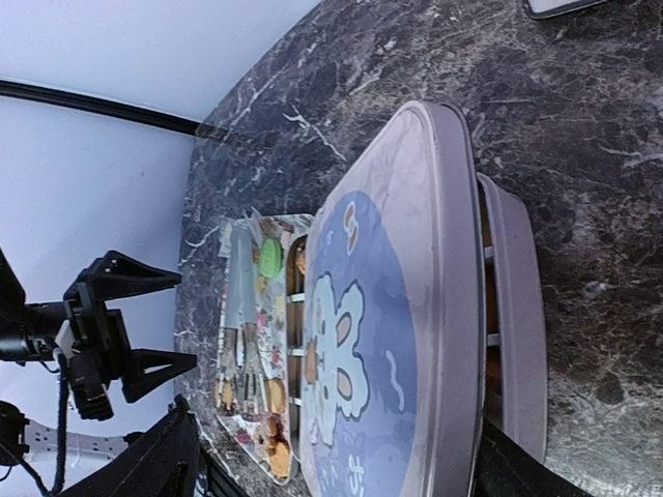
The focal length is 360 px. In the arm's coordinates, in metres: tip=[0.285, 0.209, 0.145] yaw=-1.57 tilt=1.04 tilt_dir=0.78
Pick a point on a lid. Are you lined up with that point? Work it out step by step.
Lid: at (410, 434)
Where the gripper would land if lowered vertically: (509, 368)
Error right in the picture ≈ 0.020 m (as if seen from straight overhead; perspective puts the point's pixel left of the landing spot)
Error up in the picture ≈ -0.001 m
Picture right, in the arm's axes = (cos(yaw), sin(yaw)) = (cos(-1.57), sin(-1.57)) = (0.001, -1.000)
Picture up, in the arm's axes = (-sin(yaw), cos(yaw)) = (1.000, 0.001)
Move = error right × picture right + error up × picture up = 0.020 × (0.001, -1.000) + (-0.001) × (1.000, 0.001) = (-0.001, -0.020) m
Target = tip + move = (0.285, 0.209) + (-0.001, -0.020) = (0.284, 0.189) m
Length of the move = √((-0.001)² + (-0.020)²) = 0.02002 m
Lined up (within 0.02 m)? 0.02002 ≥ 0.02, so no
